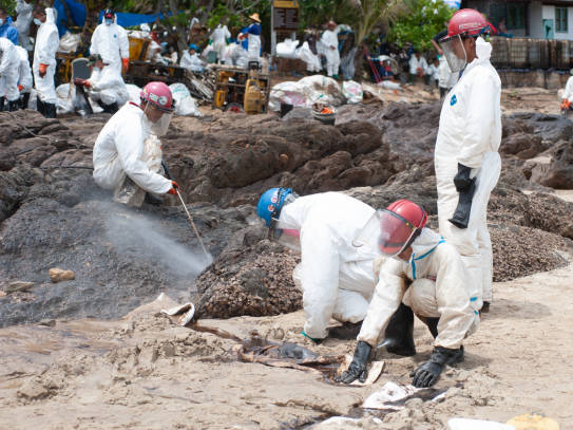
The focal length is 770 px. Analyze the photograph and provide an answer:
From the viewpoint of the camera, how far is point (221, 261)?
6208 millimetres

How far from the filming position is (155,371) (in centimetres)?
407

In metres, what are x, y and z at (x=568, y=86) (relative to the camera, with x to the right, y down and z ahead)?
(7.71, -3.52, 20.84)

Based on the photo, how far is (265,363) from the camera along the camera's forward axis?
4303mm

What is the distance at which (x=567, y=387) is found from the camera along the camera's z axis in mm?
3699

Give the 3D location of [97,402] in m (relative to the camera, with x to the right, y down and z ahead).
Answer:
(-0.88, 0.87, 3.58)

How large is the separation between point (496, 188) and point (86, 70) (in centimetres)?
1029

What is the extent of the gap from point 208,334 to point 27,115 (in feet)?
23.5

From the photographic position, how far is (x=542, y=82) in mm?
33559

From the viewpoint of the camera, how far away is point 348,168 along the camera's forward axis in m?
11.0

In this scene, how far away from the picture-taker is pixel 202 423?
3.26 meters

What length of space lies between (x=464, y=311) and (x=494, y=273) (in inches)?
102

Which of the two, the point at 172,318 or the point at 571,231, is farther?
the point at 571,231

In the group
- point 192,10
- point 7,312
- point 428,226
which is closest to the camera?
point 7,312

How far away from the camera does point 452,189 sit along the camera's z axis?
5.20 m

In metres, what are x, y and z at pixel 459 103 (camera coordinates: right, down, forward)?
(1.18, -0.77, 5.22)

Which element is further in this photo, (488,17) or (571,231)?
(488,17)

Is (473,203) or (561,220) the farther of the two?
(561,220)

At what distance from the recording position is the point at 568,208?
28.2 ft

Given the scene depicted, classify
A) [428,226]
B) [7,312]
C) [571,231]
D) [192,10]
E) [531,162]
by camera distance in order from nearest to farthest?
[7,312]
[428,226]
[571,231]
[531,162]
[192,10]

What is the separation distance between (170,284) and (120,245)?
0.65 meters

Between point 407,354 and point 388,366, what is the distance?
25 cm

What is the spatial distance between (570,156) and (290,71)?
541 inches
